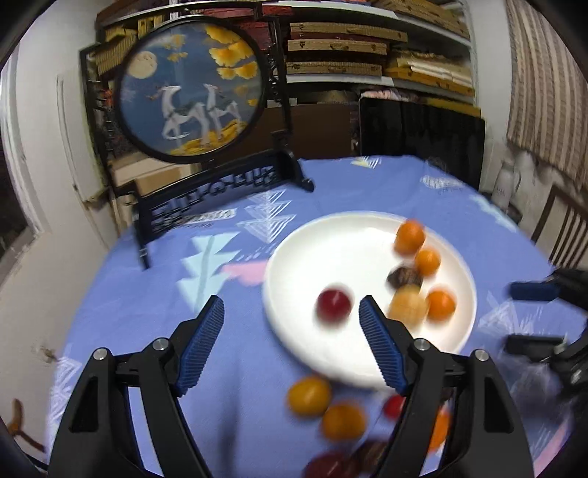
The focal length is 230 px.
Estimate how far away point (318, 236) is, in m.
0.324
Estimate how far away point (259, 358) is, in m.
0.207
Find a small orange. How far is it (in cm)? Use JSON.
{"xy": [427, 261], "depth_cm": 24.7}
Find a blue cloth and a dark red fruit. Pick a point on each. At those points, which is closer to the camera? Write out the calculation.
Blue cloth: pixel (243, 428), depth ≈ 14.7 cm
Dark red fruit: pixel (333, 304), depth ≈ 20.8 cm
Comparison: 14.7 < 20.8
Closer to the camera: blue cloth
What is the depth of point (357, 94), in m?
1.068
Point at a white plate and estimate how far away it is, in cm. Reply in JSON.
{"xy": [346, 249], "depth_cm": 31.7}
